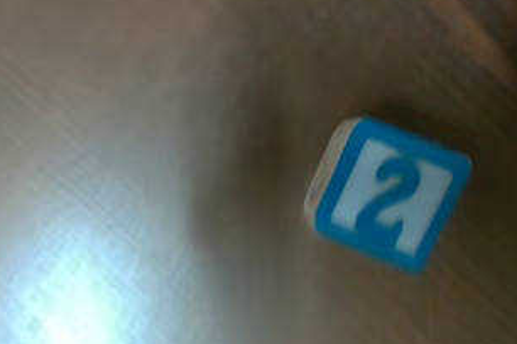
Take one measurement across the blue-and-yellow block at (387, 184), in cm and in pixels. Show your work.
True span ≈ 3.0 cm
Opposite edges: (360, 251), (408, 134)
Apparent span = √((408 - 360)² + (251 - 134)²) = 126 px
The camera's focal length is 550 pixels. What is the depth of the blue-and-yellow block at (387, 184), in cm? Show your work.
Distance = focal length · true span / apparent span = 550 · 3.0 / 126 = 13.1 cm
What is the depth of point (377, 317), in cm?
16.6
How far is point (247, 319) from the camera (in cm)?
17.1
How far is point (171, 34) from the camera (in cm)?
15.8
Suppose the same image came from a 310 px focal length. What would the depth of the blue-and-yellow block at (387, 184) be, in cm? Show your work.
Distance = focal length · true span / apparent span = 310 · 3.0 / 126 = 7.4 cm
